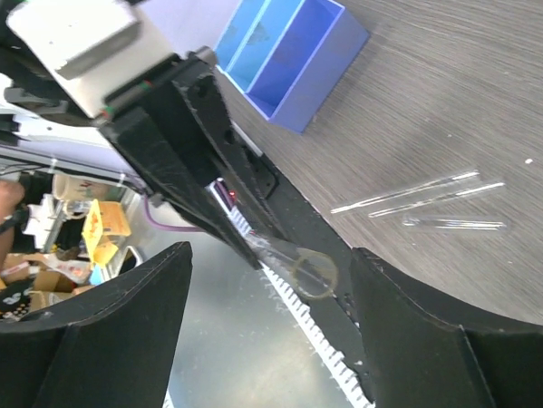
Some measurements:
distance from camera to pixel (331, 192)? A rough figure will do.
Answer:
48 centimeters
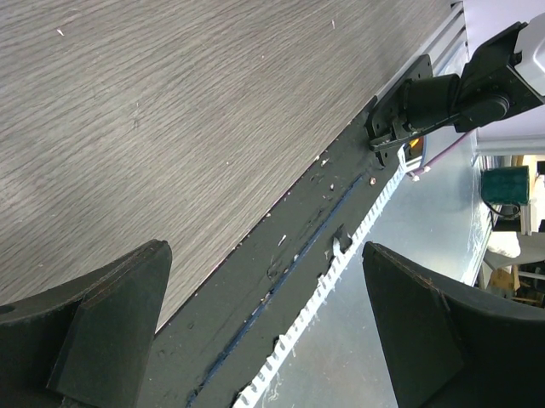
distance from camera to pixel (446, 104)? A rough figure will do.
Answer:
39 centimeters
